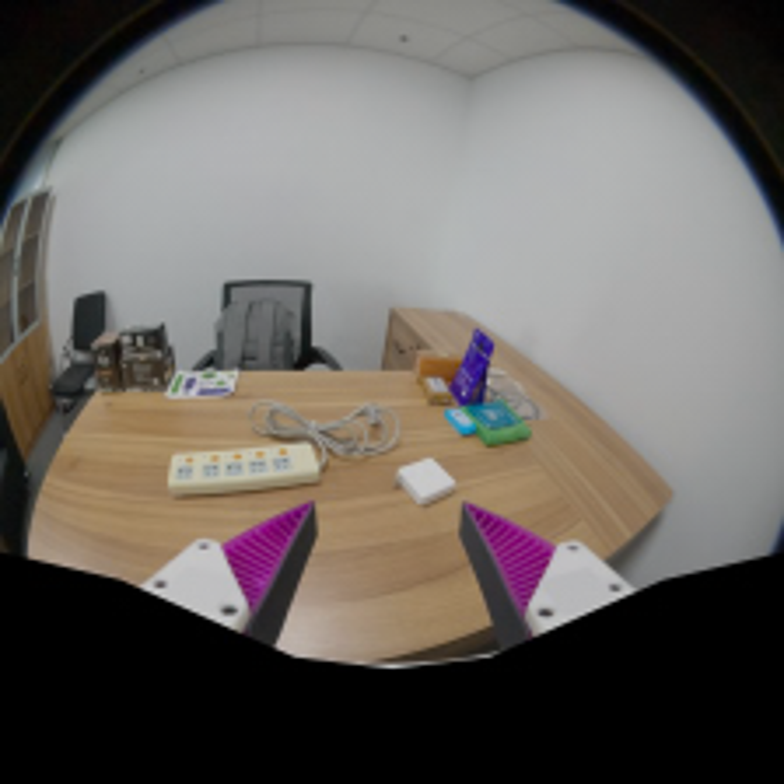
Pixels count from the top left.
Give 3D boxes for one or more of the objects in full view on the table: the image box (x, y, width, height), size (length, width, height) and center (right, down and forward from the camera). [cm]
1. white square box: [396, 458, 59, 46]; [7.7, 7.5, 3.3]; [5.7, 16.0, 51.5] cm

